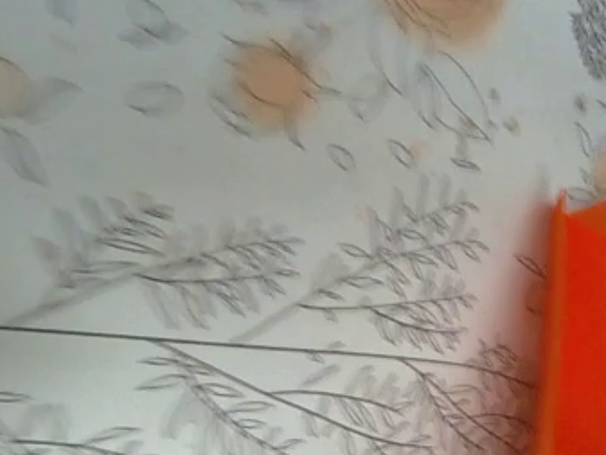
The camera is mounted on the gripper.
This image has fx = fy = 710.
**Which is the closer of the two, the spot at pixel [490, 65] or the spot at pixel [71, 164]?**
the spot at pixel [71, 164]

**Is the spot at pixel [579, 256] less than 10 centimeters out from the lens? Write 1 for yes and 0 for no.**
0

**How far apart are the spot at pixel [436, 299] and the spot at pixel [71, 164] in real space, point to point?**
8.5 centimeters

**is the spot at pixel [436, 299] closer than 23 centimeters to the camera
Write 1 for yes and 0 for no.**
1

